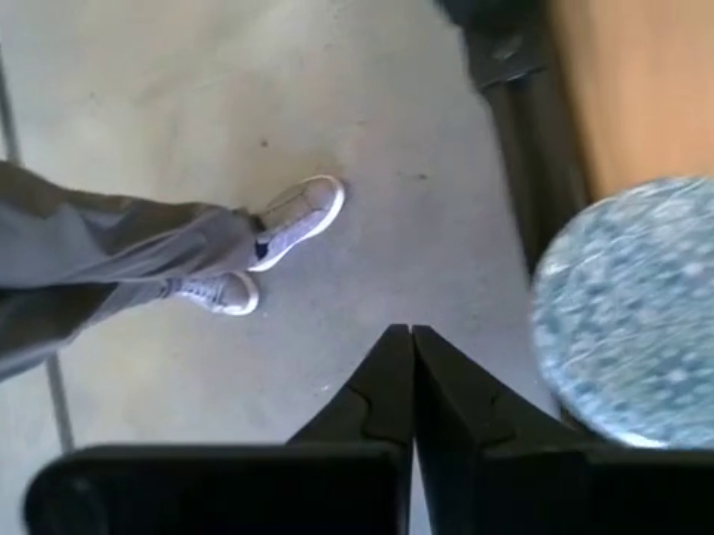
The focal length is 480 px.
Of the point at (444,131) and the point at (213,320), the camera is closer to the point at (444,131).
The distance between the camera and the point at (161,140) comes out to 4 ft.
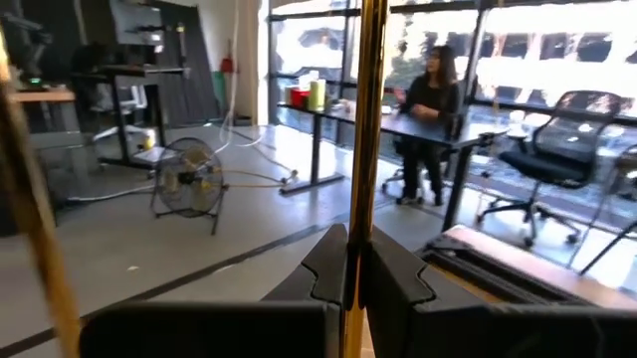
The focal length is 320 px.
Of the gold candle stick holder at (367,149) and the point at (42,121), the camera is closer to the gold candle stick holder at (367,149).
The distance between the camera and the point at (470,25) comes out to 10 ft.
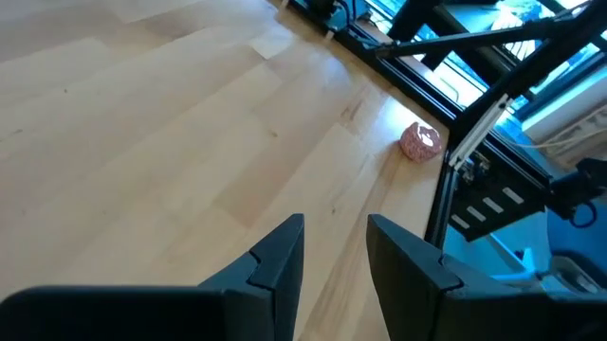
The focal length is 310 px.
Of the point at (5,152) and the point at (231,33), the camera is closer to the point at (5,152).
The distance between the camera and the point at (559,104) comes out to 9 ft.
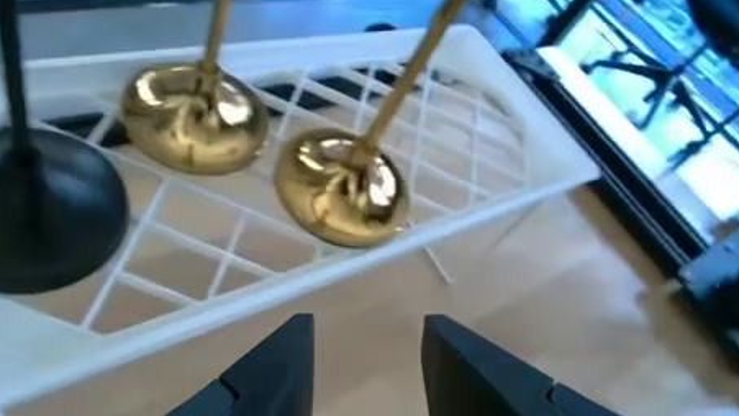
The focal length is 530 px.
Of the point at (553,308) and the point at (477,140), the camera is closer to the point at (477,140).
